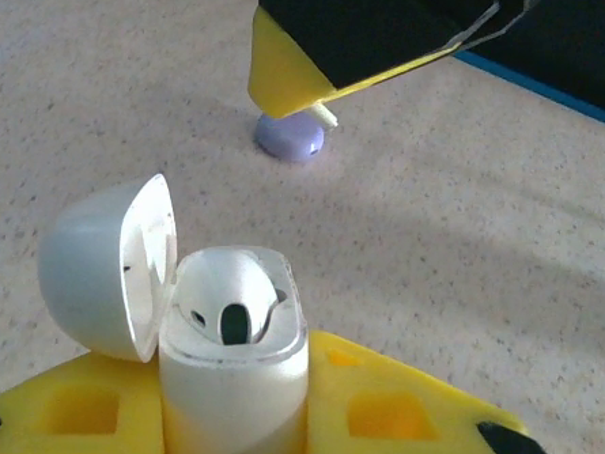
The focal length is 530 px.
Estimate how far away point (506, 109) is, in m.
0.521
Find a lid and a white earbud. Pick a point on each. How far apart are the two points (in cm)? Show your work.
Lid: pixel (108, 254), depth ≈ 6.4 cm
White earbud: pixel (225, 298), depth ≈ 6.8 cm
Offset in the image plane ≈ 1.5 cm
Depth offset = 6.8 − 6.4 = 0.4 cm
Distance = √(offset in the image plane² + depth offset²) = √(1.5² + 0.4²) = 1.6 cm
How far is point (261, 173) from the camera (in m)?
0.364
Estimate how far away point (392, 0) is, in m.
0.136
